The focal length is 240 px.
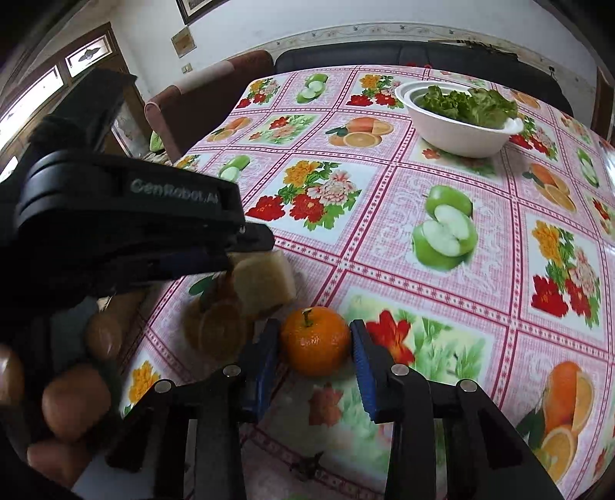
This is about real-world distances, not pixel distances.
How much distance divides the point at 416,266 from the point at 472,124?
0.18 m

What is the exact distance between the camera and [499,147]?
165 mm

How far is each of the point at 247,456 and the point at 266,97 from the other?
0.51 metres

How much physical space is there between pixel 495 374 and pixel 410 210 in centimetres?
13.3

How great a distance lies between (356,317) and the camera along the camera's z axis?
0.14 m

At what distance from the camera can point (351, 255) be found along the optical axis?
16.2 cm

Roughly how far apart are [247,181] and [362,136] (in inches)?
5.78

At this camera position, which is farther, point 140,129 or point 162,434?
point 140,129

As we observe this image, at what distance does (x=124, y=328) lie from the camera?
0.15m

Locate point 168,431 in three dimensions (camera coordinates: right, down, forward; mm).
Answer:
(-42, 49, 46)

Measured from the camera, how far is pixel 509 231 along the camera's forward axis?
13.9 centimetres

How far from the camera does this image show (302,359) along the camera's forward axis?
0.340ft

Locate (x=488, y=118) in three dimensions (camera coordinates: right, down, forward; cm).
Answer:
(18.1, -15.2, 15.9)

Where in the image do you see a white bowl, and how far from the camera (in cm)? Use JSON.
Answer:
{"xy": [457, 133], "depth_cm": 16.2}

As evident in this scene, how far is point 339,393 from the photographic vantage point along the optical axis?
113mm

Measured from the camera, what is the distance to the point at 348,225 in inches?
6.95

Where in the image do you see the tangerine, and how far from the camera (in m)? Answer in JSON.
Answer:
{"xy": [314, 340], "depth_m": 0.103}

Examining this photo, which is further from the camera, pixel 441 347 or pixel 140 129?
pixel 140 129
